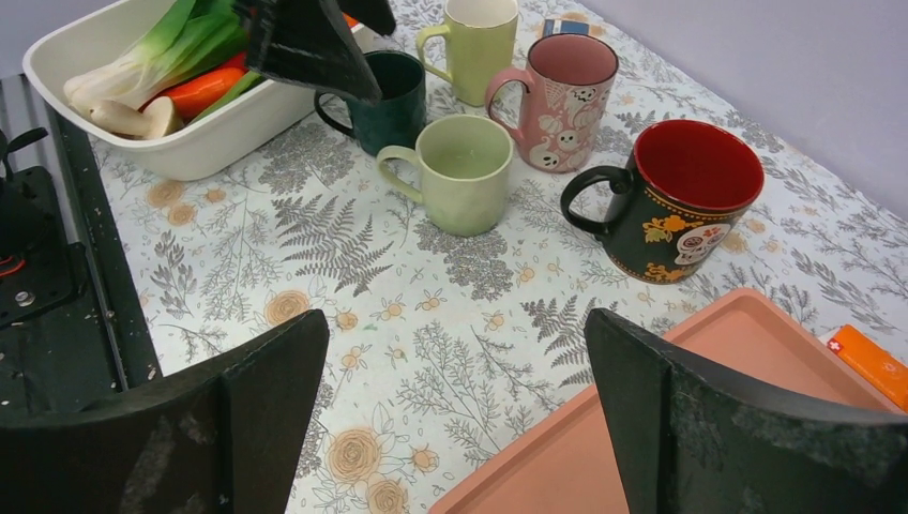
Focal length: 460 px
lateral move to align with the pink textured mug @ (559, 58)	Right by 10.4 cm
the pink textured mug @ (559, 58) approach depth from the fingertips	38.3 cm
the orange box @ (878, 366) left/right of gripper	Right
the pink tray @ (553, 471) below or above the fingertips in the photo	Below
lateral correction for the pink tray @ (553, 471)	Right
